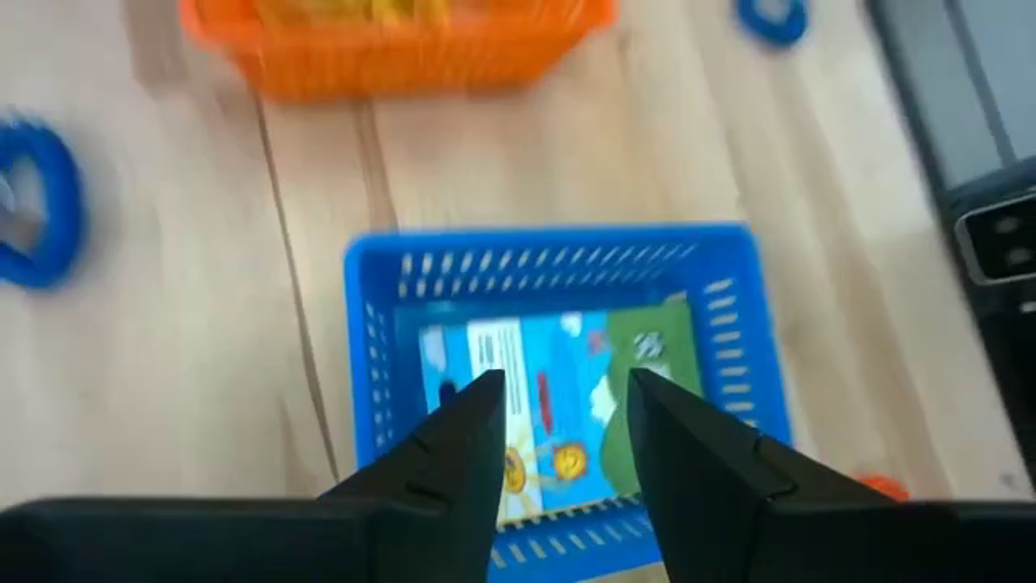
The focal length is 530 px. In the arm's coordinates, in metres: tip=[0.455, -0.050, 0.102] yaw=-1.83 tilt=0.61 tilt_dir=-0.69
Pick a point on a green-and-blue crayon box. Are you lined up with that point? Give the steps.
Green-and-blue crayon box: at (552, 404)
Spot straight below the gripper: (472, 396)
Error right in the image ≈ 0.024 m
Error up in the image ≈ -0.003 m
Image right, in the arm's axes = (cos(yaw), sin(yaw)) = (cos(-1.83), sin(-1.83)) = (-0.256, -0.967)
Image up, in the arm's axes = (-sin(yaw), cos(yaw)) = (0.967, -0.256)
Move = error right * image right + error up * image up = 0.024 * (-0.256, -0.967) + (-0.003) * (0.967, -0.256) = (-0.009, -0.022) m
Goal = tip + move = (0.455, -0.050) + (-0.009, -0.022) = (0.446, -0.072) m
Distance to move = sqrt((-0.009)^2 + (-0.022)^2) = 0.024 m
Lined up (within 0.02 m)? 0.024 >= 0.02, so no
